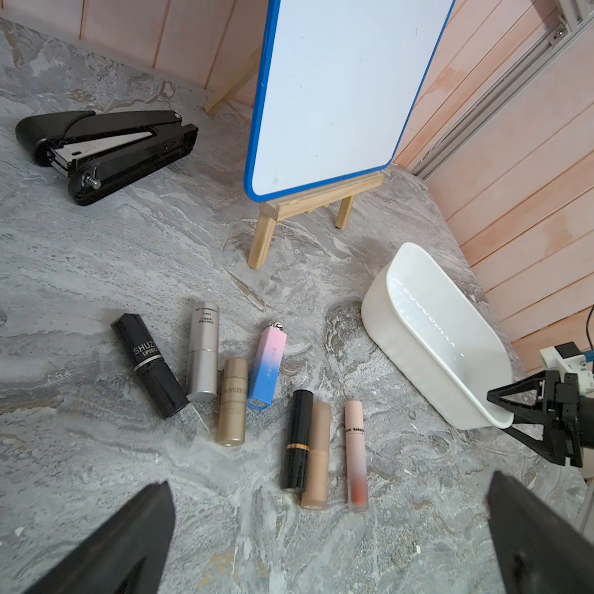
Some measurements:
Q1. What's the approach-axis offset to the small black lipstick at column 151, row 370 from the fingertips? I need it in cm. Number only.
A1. 12.7

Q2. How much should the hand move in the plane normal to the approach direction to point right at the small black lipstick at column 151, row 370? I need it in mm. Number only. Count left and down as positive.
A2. [125, 56]

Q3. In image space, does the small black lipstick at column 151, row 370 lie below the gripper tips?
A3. no

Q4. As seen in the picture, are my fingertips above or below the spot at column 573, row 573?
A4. above

